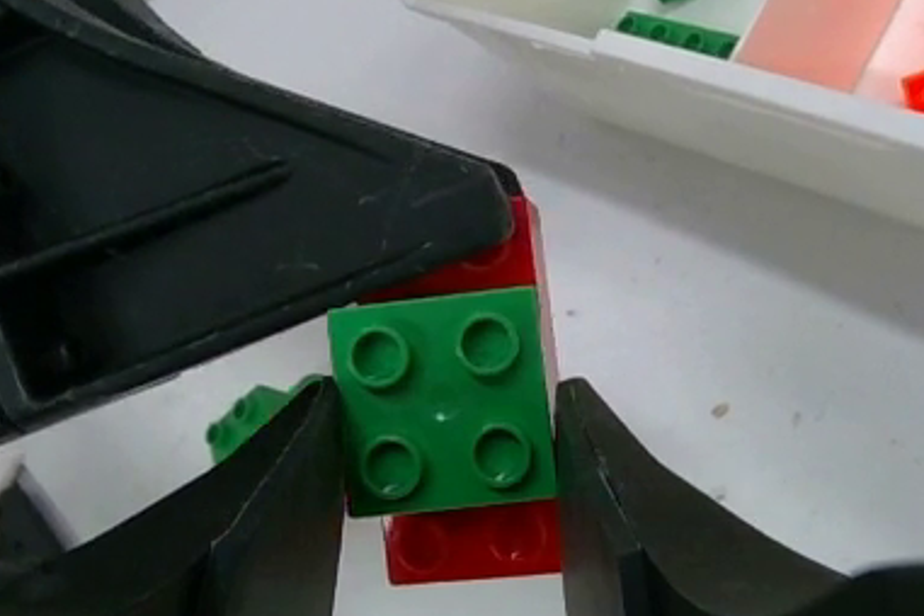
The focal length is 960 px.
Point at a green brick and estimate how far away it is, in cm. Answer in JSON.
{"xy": [442, 389], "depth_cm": 13.9}
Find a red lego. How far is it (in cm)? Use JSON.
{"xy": [508, 537], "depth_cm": 15.3}
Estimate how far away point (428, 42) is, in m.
0.450
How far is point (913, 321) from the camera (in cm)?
26.8
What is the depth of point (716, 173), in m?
0.325
